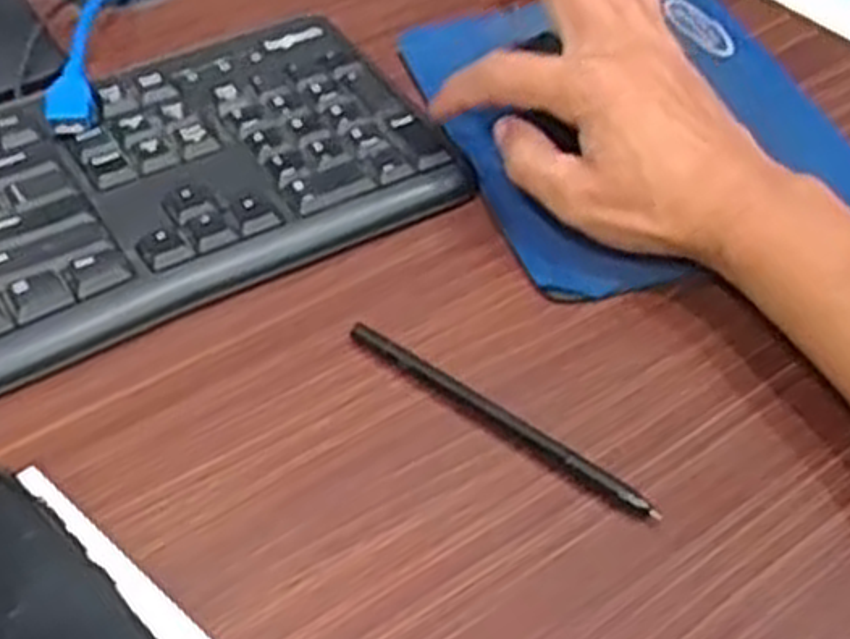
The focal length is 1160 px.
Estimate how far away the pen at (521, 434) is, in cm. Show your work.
Opposite edges: (352, 328), (657, 519)
Physical size parallel to the image plane ≈ 13.2 cm
Size in pixels = sqrt((657 - 352)^2 + (519 - 328)^2) = 360 px
Depth = focal length * physical size / size in pixels = 1160 * 13.2 / 360 = 42.5 cm
